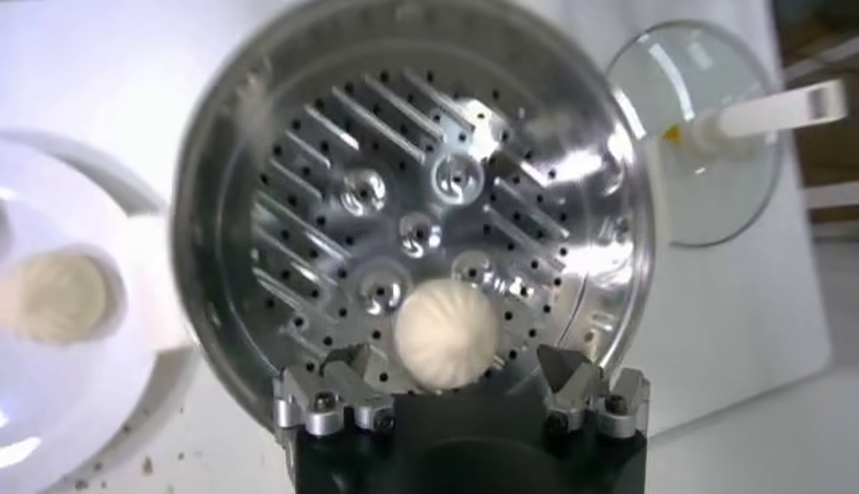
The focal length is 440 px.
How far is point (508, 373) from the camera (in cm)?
35.2
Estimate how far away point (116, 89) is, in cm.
42.0
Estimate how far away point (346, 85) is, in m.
0.32
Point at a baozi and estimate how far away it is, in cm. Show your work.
Pixel: (450, 334)
Edges: (393, 344), (500, 323)
Span in the image = sqrt((500 - 393)^2 + (344 - 323)^2) = 109 px
Real span ≈ 7.9 cm
Depth = focal length * real span / span in the image = 440 * 7.9 / 109 = 31.9 cm
